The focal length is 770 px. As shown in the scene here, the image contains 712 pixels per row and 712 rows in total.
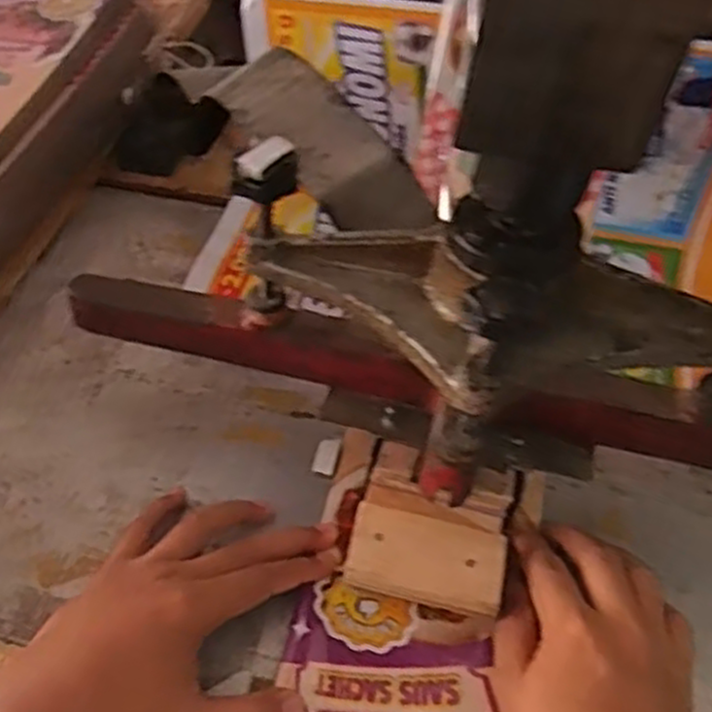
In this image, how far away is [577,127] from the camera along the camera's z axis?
0.315m

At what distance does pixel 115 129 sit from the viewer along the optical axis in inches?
27.46

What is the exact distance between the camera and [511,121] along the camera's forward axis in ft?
1.038

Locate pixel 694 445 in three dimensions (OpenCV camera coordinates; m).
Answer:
(0.170, 0.051, 0.434)

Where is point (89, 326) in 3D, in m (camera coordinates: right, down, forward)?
(-0.173, -0.016, 0.468)

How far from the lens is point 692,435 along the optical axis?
42.9 cm

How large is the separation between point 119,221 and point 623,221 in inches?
15.64

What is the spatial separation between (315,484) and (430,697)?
143 millimetres

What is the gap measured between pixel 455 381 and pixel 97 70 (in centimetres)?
47.2

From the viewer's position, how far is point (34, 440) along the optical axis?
18.74 inches

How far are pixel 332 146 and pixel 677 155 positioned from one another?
279 millimetres

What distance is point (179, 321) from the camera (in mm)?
452

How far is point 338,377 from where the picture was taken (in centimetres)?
45.8

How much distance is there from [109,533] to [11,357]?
0.175 m

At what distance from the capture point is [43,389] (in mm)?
505

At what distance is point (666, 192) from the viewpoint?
0.632m

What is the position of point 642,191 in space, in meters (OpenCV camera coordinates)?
(0.203, -0.116, 0.636)
